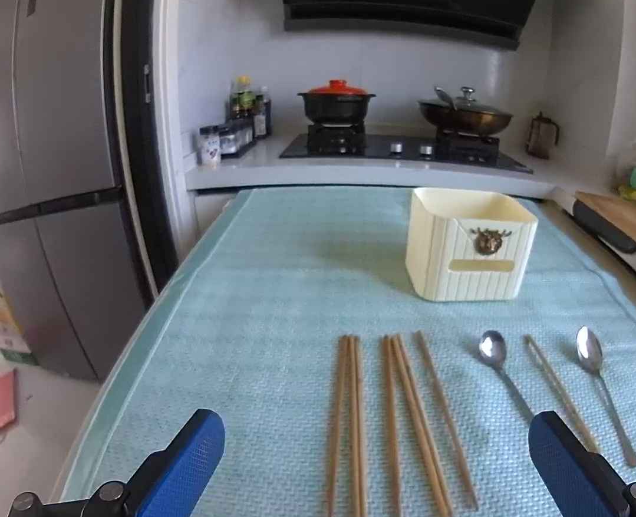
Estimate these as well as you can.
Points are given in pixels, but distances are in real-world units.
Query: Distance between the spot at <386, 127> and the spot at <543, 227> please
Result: about 840 millimeters
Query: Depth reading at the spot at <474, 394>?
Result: about 326 millimeters
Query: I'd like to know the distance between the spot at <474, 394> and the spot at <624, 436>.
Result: about 184 millimeters
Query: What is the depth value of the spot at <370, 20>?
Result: about 1128 millimeters
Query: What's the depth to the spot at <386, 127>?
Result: about 1391 millimeters
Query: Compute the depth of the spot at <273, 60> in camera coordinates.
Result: about 1298 millimeters
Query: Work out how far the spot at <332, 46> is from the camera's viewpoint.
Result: about 1264 millimeters
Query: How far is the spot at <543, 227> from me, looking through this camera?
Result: about 729 millimeters
